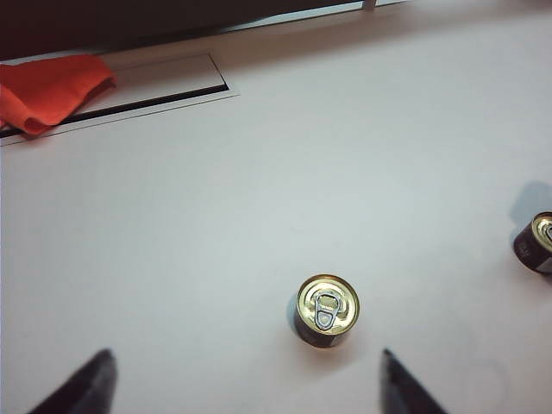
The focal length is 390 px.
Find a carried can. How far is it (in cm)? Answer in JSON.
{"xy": [326, 310], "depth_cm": 33.1}
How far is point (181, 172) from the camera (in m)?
0.459
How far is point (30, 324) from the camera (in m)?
0.344
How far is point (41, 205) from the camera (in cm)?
42.0
